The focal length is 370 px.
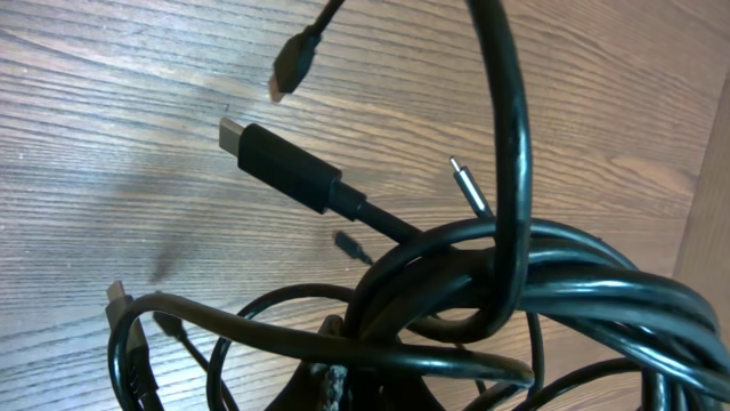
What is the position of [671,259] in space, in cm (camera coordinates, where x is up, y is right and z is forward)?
(-9.0, 50.9, 61.2)

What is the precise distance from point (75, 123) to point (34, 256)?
8.4 centimetres

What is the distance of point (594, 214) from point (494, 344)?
218mm

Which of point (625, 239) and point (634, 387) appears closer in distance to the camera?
point (625, 239)

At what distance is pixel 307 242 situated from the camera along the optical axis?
30.4 cm

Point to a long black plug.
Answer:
(280, 166)

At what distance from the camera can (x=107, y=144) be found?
9.01 inches

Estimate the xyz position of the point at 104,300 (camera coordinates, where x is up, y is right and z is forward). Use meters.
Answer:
(-0.063, -0.175, 0.245)

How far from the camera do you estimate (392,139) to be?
0.322 m

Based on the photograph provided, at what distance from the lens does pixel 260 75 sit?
0.262 metres

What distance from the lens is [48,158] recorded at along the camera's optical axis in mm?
217

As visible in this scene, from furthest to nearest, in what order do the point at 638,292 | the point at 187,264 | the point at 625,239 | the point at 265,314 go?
the point at 625,239 > the point at 265,314 > the point at 187,264 > the point at 638,292

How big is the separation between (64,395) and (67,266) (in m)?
0.089

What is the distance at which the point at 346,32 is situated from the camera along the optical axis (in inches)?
11.21

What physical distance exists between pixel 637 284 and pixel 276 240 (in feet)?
0.826

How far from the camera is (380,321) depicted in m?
0.074

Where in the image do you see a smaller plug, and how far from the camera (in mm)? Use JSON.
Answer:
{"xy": [294, 63], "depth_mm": 271}

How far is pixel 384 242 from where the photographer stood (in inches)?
13.38

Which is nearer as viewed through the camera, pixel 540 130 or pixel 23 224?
pixel 23 224
